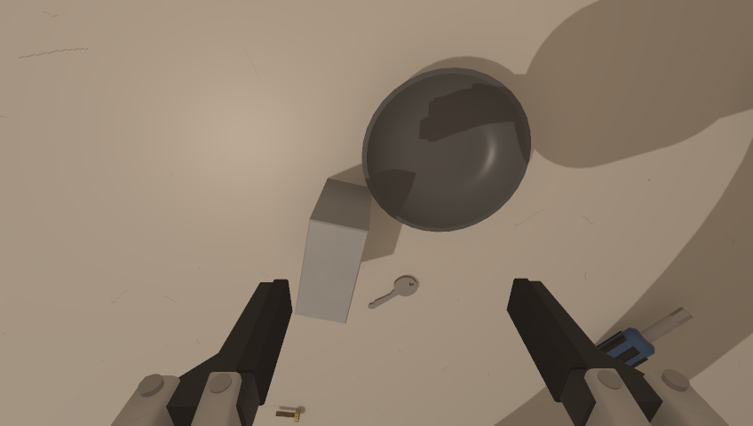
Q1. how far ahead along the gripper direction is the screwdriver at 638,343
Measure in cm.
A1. 10.3cm.

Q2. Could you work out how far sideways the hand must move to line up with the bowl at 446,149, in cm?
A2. Right by 4.0cm.

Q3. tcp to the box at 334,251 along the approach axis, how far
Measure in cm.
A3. 6.6cm.

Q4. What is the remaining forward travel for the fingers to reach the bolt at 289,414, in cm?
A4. 12.5cm.

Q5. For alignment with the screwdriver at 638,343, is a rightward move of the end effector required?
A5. Yes.

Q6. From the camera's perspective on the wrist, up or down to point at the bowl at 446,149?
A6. Up.

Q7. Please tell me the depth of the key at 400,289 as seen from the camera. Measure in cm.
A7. 26.9cm.

